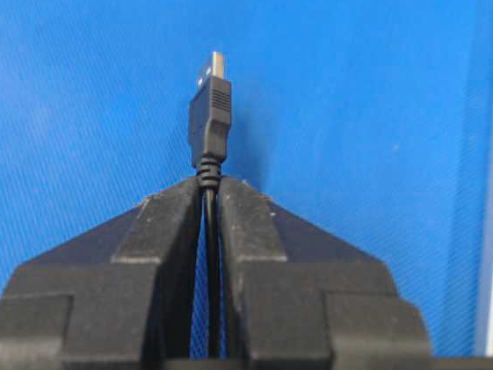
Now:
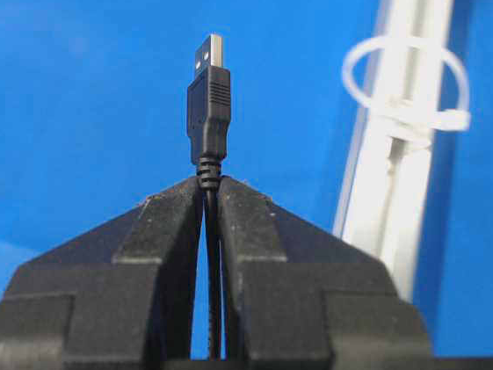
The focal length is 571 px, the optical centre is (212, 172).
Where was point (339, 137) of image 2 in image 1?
[451, 274]
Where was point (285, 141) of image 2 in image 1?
hidden
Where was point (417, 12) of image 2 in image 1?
out of view
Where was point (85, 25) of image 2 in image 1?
[46, 78]
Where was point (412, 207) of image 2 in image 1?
out of view
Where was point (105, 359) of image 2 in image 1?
on the gripper
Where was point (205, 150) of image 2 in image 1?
moved
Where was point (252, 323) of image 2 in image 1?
on the gripper
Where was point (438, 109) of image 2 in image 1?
out of view
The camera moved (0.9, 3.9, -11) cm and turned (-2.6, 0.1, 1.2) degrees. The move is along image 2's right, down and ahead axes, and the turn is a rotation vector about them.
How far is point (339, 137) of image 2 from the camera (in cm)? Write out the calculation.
Match in image 1: (451, 274)
Lens distortion: small
Without the rotation = (451, 274) rotated by (2.6, -0.1, -1.2) degrees = (450, 242)
Shift in x = 450 - 339 = 111 px
Pixels from centre = 450 - 212 = 238 px
Depth = (focal length * move right - pixels from centre * move ahead) / shift = (571 * 0.9 - 238 * (-11)) / 111 = (513.9 - (-2618)) / 111 = 3131.9 / 111 = 28.2 cm
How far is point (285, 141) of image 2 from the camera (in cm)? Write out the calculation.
Match in image 1: hidden, so can't triangulate
Depth by eye: about 28.1 cm
